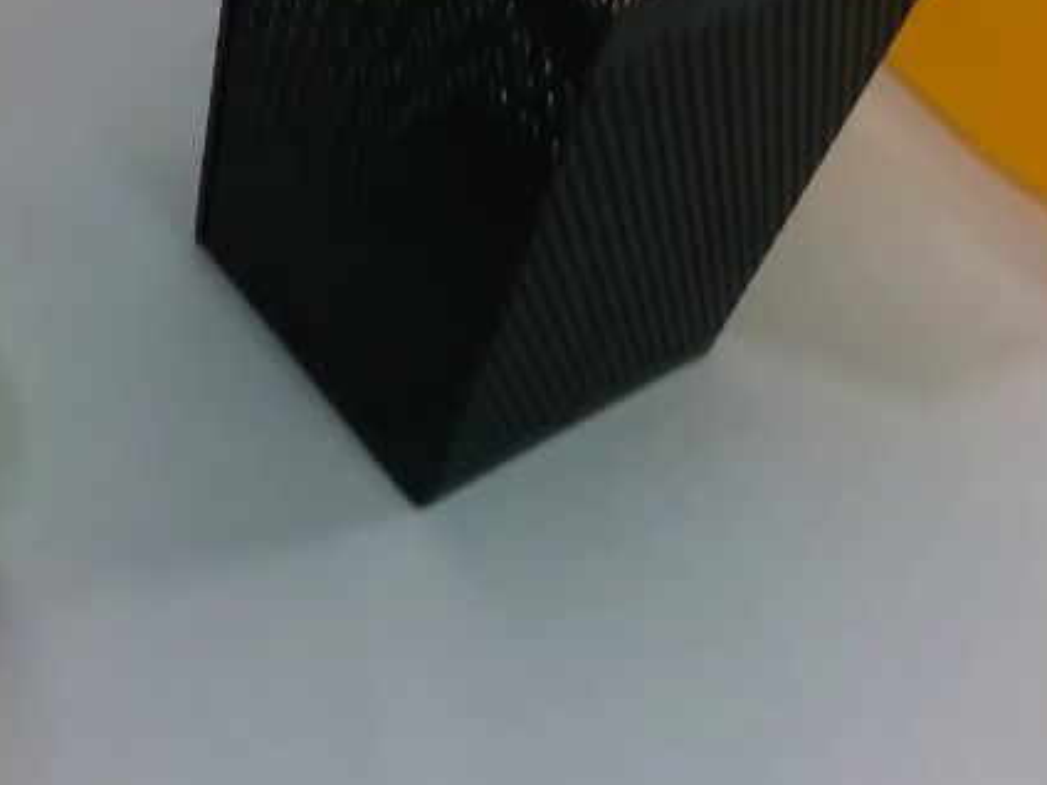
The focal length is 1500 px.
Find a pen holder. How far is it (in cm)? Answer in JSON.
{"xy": [551, 82], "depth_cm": 18.1}
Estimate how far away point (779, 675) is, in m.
0.243
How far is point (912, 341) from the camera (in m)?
0.293
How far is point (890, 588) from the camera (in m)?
0.256
